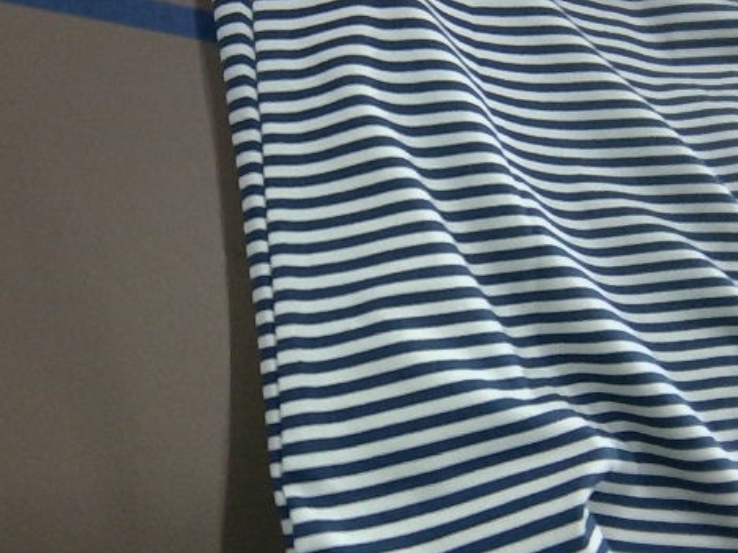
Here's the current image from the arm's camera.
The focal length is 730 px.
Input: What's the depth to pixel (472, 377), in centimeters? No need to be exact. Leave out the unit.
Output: 19
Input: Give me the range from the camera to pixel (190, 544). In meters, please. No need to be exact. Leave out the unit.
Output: 0.16
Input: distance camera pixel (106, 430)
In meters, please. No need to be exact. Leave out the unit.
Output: 0.16
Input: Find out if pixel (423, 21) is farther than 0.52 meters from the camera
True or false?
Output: false
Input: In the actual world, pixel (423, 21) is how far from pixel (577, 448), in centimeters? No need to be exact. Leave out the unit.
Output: 13
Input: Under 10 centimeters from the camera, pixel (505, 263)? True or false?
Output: false
